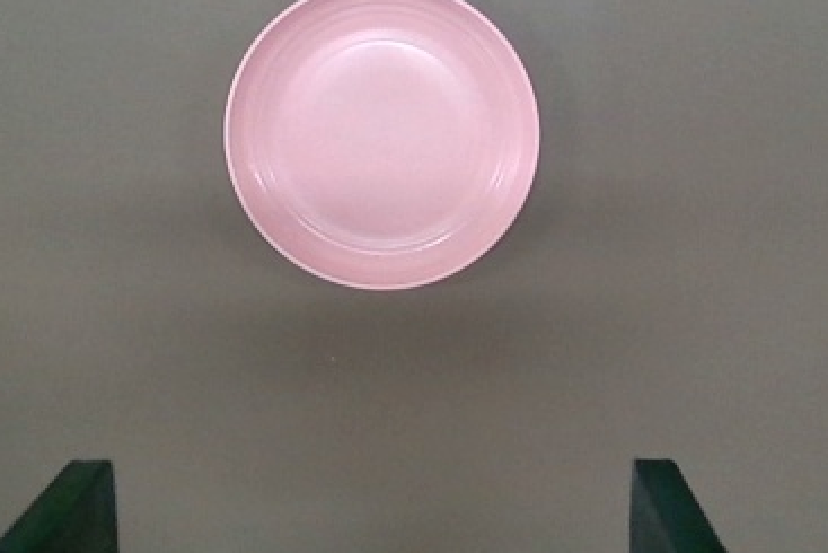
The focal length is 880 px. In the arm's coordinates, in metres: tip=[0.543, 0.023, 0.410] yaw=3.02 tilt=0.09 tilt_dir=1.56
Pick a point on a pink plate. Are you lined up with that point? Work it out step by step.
Pink plate: at (382, 123)
Going straight down, the gripper lands at: (408, 130)
Error right in the image ≈ -0.017 m
Error up in the image ≈ 0.005 m
Image right, in the arm's axes = (cos(yaw), sin(yaw)) = (cos(3.02), sin(3.02)) = (-0.993, 0.121)
Image up, in the arm's axes = (-sin(yaw), cos(yaw)) = (-0.121, -0.993)
Move = error right · image right + error up · image up = -0.017 · (-0.993, 0.121) + 0.005 · (-0.121, -0.993) = (0.016, -0.007) m
New position = tip + move = (0.543, 0.023) + (0.016, -0.007) = (0.559, 0.016) m
Distance to move = √(0.016² + (-0.007)²) = 0.017 m
Lined up (within 0.02 m)? 0.017 < 0.02, so yes
